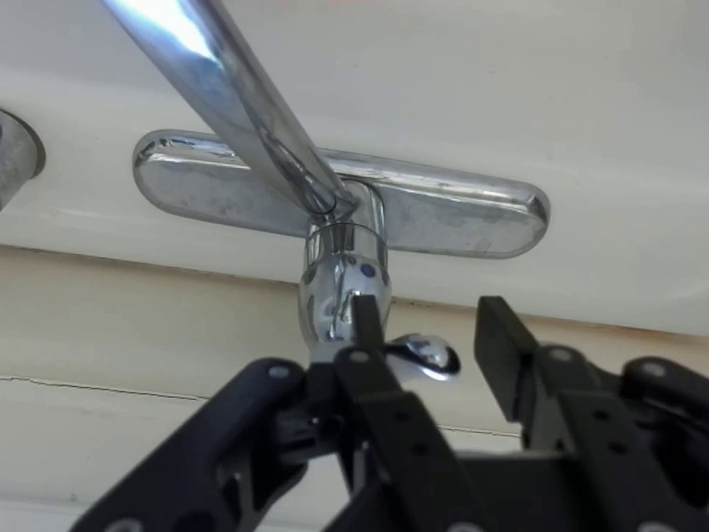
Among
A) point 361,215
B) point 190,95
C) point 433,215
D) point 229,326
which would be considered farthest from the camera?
point 229,326

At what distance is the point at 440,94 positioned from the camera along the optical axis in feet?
1.039

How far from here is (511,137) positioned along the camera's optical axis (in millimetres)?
333

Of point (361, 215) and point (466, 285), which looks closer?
point (361, 215)

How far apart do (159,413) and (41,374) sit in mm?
81

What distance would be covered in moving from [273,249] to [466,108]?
0.156m

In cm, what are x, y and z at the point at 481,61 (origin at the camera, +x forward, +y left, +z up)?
(30.7, -7.1, 11.4)

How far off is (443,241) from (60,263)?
0.274 m

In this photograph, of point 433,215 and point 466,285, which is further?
point 466,285

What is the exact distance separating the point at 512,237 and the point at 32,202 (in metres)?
0.315

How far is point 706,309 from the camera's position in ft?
1.397

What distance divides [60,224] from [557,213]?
0.331 meters

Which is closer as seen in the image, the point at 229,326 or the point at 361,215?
the point at 361,215

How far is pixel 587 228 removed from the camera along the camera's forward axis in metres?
0.371

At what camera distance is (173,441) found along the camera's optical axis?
0.095 metres

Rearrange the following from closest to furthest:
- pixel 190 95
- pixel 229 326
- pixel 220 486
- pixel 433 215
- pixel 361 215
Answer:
pixel 220 486 → pixel 190 95 → pixel 361 215 → pixel 433 215 → pixel 229 326

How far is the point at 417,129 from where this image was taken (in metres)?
0.328

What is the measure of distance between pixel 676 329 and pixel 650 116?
198 millimetres

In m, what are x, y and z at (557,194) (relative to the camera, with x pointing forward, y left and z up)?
(0.353, -0.130, 0.046)

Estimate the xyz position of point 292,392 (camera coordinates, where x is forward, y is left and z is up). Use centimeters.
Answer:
(11.2, 1.3, -2.6)

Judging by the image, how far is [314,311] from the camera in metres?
0.254

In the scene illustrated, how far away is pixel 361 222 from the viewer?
0.948 feet

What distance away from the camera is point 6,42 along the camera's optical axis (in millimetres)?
294
